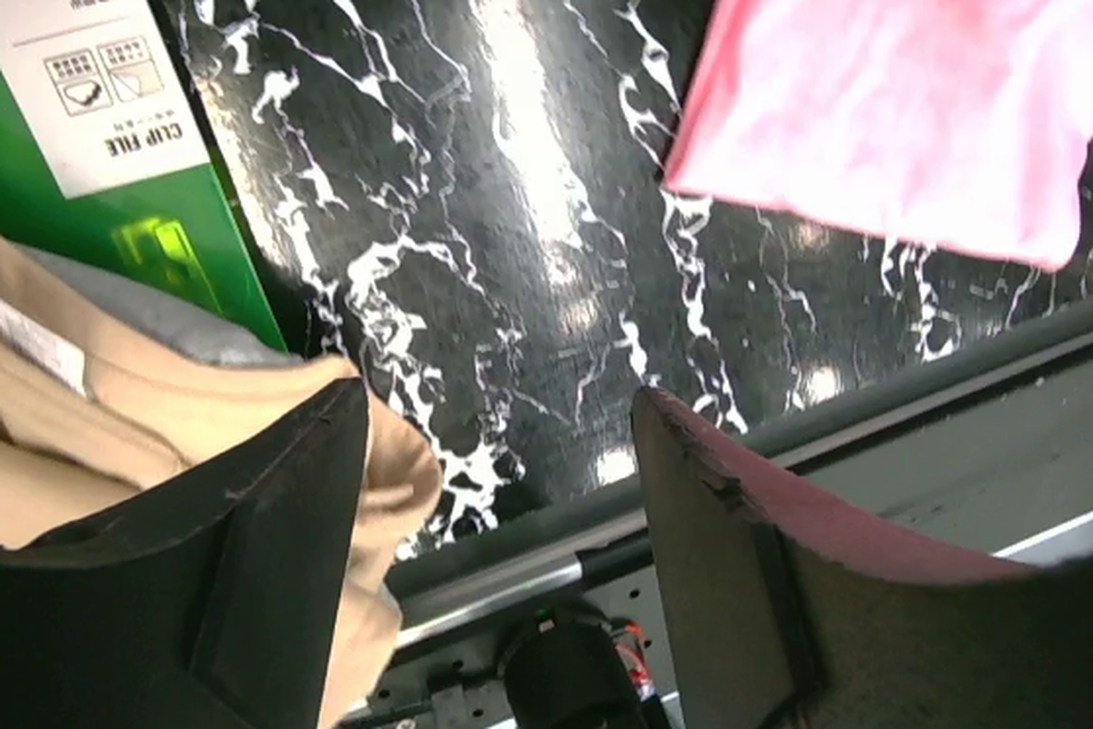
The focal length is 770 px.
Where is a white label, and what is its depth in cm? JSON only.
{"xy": [69, 32], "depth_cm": 24.6}
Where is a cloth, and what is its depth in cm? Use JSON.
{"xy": [919, 55], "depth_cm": 32.8}
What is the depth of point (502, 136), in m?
0.309
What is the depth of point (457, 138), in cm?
30.5
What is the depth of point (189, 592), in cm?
6.7
